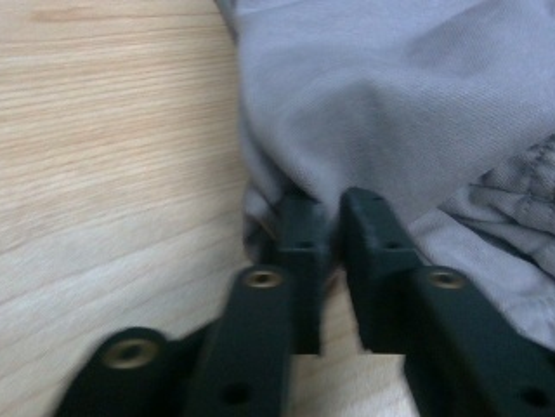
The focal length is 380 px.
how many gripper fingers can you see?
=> there are two gripper fingers.
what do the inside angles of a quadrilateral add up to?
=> they add up to 360 degrees.
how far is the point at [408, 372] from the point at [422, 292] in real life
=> The point at [422, 292] and the point at [408, 372] are 1.8 centimeters apart.
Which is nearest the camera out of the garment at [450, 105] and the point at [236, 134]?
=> Looking at the garment at [450, 105] and the point at [236, 134], the camera sits closer to the garment at [450, 105].
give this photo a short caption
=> a black gripper at the edge of some grey cloth
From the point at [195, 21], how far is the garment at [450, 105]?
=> The point at [195, 21] and the garment at [450, 105] are 11.2 centimeters apart.
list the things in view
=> grey fabric, black gripper, light wood surface
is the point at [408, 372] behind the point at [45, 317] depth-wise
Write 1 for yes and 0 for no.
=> 0
